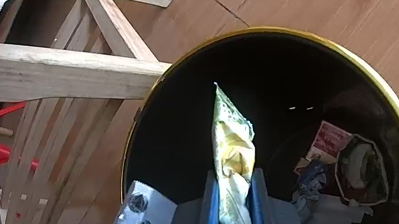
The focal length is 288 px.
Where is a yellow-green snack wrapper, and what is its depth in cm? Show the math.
Position in the image: (234, 159)
Opposite edges: (215, 172), (253, 171)
Size in the image = √((253 - 215)² + (172 - 171)²) = 38 px
True size ≈ 1.6 cm
Distance from the camera = focal length · true size / size in the image = 288 · 1.6 / 38 = 12.1 cm
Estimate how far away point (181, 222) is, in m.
0.088
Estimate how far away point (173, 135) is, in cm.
28.7
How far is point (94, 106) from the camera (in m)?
0.369
